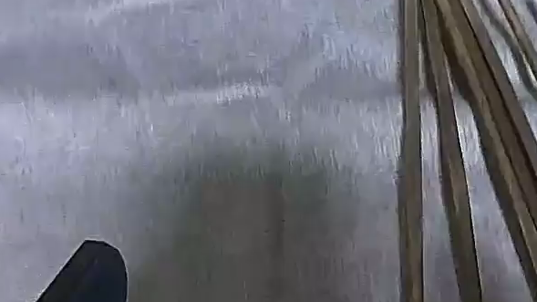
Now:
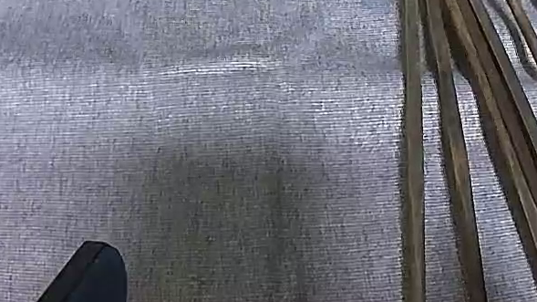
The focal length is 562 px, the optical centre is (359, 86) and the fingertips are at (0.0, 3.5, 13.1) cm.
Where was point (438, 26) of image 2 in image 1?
[438, 47]
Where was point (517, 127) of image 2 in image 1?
[517, 149]
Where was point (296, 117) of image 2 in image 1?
[295, 146]
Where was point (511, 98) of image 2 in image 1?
[511, 119]
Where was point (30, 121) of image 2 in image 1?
[33, 152]
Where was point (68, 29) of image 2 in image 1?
[71, 58]
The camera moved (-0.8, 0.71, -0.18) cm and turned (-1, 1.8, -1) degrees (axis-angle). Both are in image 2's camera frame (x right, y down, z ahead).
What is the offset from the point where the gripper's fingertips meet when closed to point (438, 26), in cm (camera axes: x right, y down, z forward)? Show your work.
Same point in image 1: (438, 47)
Lens distortion: small
Without the rotation = (438, 47) rotated by (1, -1.8, 1) degrees = (421, 39)
Disparity in x = 421 - 438 = -17 px
Pixels from centre = 421 - 359 = 62 px
Depth = (focal length · move right - pixels from centre · move ahead) / disparity = (562 · (-0.8) - 62 · (-0.18)) / (-17) = (-449.6 - (-11.16)) / (-17) = -438.44 / (-17) = 25.8 cm
Right of the camera = (x - centre x) · depth / focal length = (438 - 359) · 25.8 / 562 = 3.6 cm
Down from the camera = (y - centre y) · depth / focal length = (26 - 86) · 25.8 / 562 = -2.8 cm
Offset = (right, down, depth) - fingertips = (3.6, -2.8, 25.8) - (0.0, 3.5, 13.1) = (3.6, -6.3, 12.7) cm
Would closing now pinch that exact spot? no
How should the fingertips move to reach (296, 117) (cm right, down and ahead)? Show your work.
Same point in image 1: (295, 146)
Lens distortion: small
Without the rotation = (295, 146) rotated by (1, -1.8, 1) degrees = (276, 135)
Disparity in x = 276 - 296 = -20 px
Pixels from centre = 276 - 359 = -83 px
Depth = (focal length · move right - pixels from centre · move ahead) / disparity = (562 · (-0.8) - (-83) · (-0.18)) / (-20) = (-449.6 - 14.94) / (-20) = -464.54 / (-20) = 23.2 cm
Right of the camera = (x - centre x) · depth / focal length = (296 - 359) · 23.2 / 562 = -2.6 cm
Down from the camera = (y - centre y) · depth / focal length = (117 - 86) · 23.2 / 562 = 1.3 cm
Offset = (right, down, depth) - fingertips = (-2.6, 1.3, 23.2) - (0.0, 3.5, 13.1) = (-2.6, -2.2, 10.1) cm
Would closing now pinch that exact spot? no
